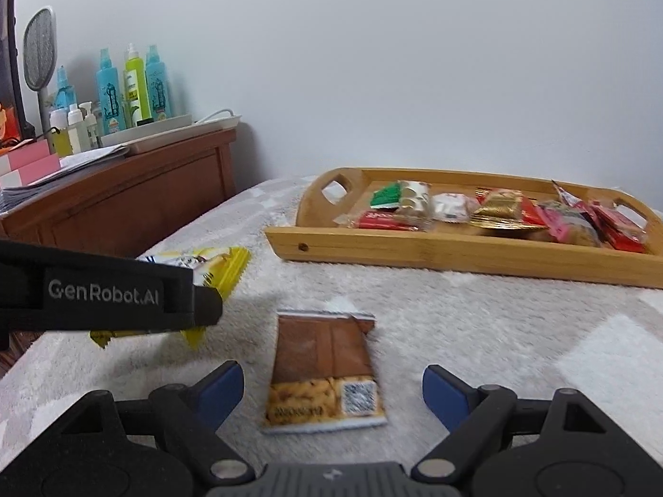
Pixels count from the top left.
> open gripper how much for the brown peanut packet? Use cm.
4.9 cm.
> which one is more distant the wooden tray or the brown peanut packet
The wooden tray.
